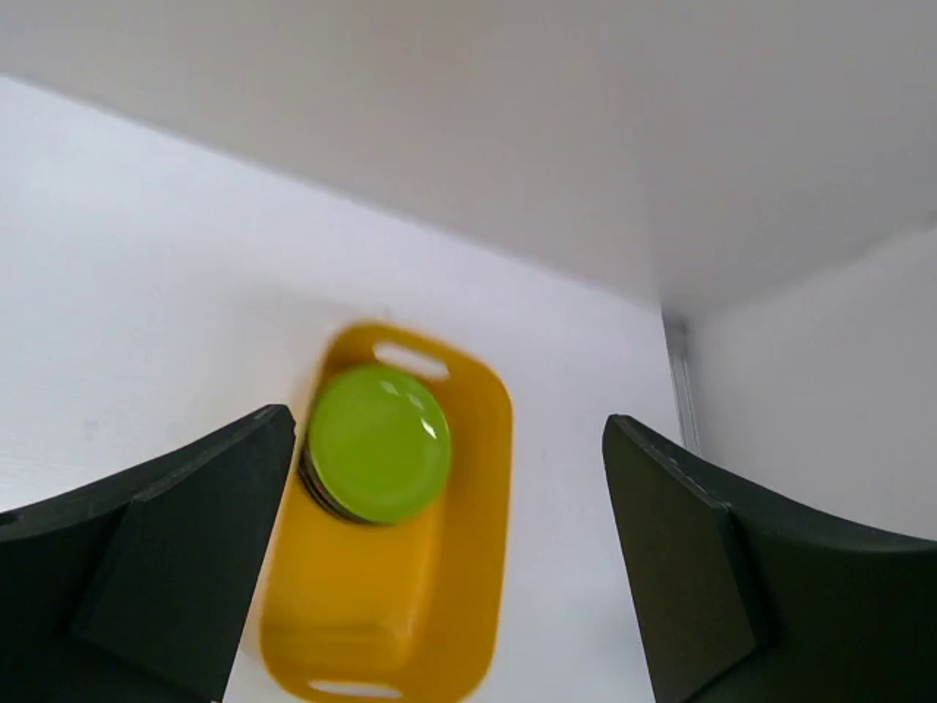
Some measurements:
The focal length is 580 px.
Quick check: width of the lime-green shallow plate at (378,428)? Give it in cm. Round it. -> 16 centimetres
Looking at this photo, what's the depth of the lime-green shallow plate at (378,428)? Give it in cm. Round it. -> 56 centimetres
